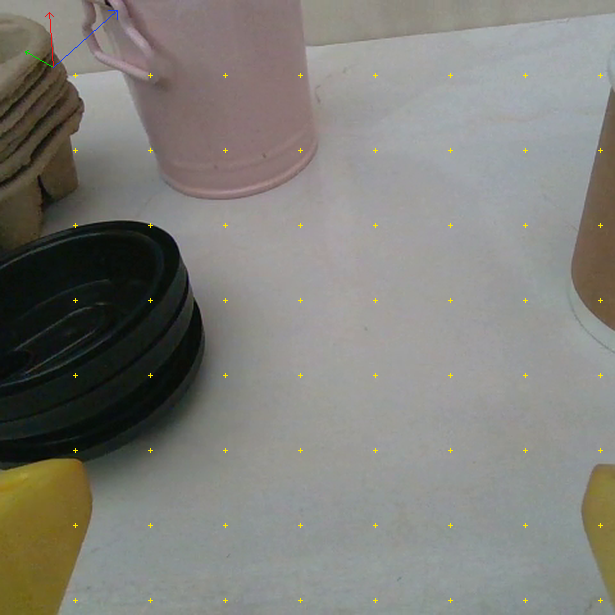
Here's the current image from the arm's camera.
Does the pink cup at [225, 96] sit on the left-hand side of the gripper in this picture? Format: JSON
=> {"value": true}
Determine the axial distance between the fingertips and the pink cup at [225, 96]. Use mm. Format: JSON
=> {"value_mm": 169}
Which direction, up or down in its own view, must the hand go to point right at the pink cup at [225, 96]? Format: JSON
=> {"value": "up"}
